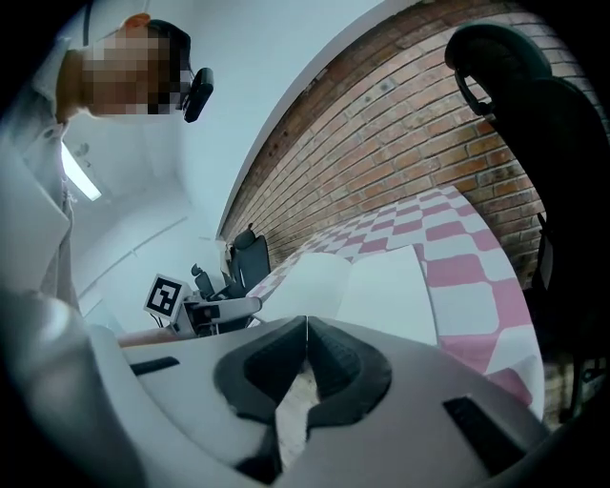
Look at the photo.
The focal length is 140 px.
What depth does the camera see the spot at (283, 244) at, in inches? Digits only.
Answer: 52.8
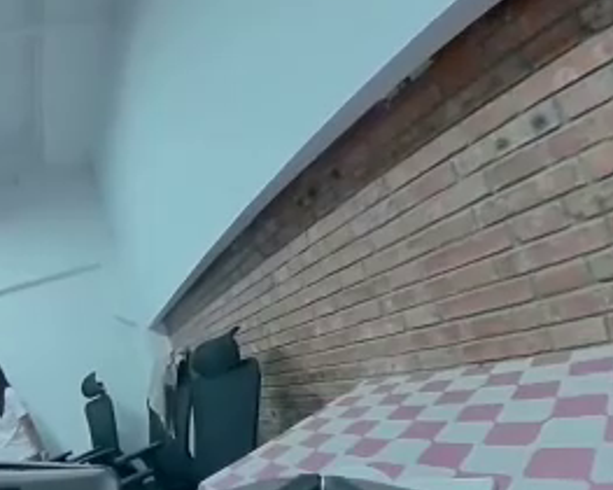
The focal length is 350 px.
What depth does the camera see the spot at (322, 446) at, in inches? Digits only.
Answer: 26.3
